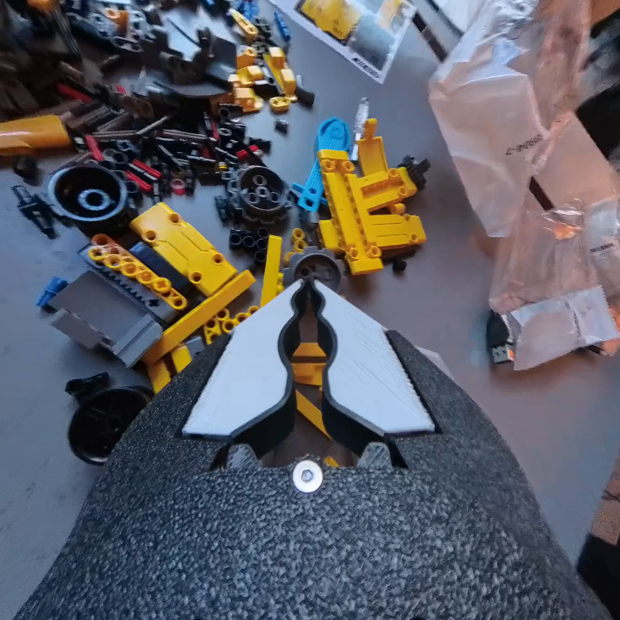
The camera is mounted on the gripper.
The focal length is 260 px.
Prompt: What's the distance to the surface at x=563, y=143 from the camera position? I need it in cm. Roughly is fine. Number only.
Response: 31

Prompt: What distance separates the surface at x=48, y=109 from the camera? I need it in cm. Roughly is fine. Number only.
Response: 14

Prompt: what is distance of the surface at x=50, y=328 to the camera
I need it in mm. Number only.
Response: 125

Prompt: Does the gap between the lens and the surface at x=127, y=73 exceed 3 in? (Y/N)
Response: Y

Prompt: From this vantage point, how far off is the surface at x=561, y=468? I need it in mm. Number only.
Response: 210

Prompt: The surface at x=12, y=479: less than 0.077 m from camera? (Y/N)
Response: N

